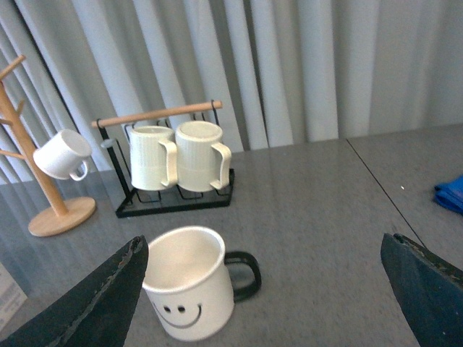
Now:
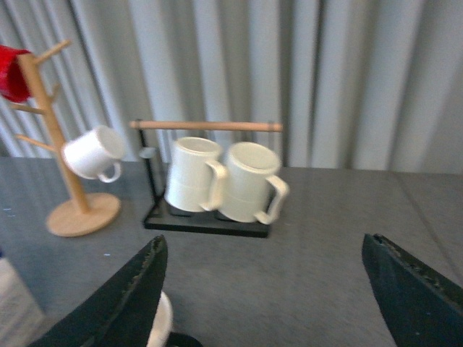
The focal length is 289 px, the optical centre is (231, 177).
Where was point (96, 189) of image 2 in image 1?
[74, 195]
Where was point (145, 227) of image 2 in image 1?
[119, 216]
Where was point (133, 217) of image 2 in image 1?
[108, 211]
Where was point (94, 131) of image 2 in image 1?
[59, 134]
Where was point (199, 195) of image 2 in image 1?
[158, 173]
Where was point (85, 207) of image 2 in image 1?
[63, 210]
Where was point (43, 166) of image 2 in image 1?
[25, 187]
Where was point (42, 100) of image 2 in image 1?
[7, 113]
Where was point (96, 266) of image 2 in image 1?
[74, 253]
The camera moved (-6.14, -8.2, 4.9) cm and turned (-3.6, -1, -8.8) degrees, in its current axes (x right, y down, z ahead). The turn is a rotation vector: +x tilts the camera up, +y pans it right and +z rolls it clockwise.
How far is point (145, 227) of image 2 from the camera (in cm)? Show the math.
Same point in image 1: (119, 216)
Lens distortion: small
Without the rotation = (119, 216) rotated by (3.6, 1, 8.8) degrees = (122, 181)
Disparity in y = 181 - 227 = -46 px
Pixels from centre = 181 - 177 = 4 px
Depth = (focal length * move down - pixels from centre * move ahead) / disparity = (289 * (-8.2) - 4 * 4.9) / (-46) = (-2369.8 - 19.6) / (-46) = -2389.4 / (-46) = 51.9 cm
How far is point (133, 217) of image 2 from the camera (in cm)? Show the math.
Same point in image 1: (108, 211)
Lens distortion: small
Without the rotation = (108, 211) rotated by (3.6, 1, 8.8) degrees = (112, 174)
Disparity in y = 174 - 217 = -43 px
Pixels from centre = 174 - 177 = -3 px
Depth = (focal length * move down - pixels from centre * move ahead) / disparity = (289 * (-8.2) - (-3) * 4.9) / (-43) = (-2369.8 - (-14.7)) / (-43) = -2355.1 / (-43) = 54.8 cm
